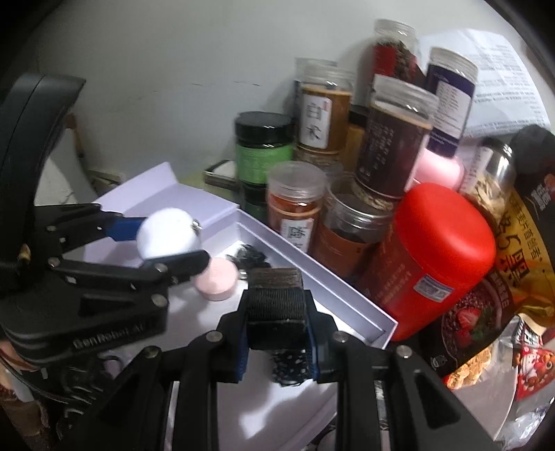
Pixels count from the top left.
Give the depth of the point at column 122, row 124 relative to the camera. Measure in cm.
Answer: Maybe 43.6 centimetres.
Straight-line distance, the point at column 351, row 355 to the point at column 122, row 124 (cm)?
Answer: Best guess: 72.2 centimetres.
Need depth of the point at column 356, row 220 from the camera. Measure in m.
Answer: It's roughly 0.186 metres from the lens.
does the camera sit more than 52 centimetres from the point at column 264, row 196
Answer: No.
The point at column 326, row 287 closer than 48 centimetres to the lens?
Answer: Yes.
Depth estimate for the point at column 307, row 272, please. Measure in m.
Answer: About 0.218 metres from the camera.
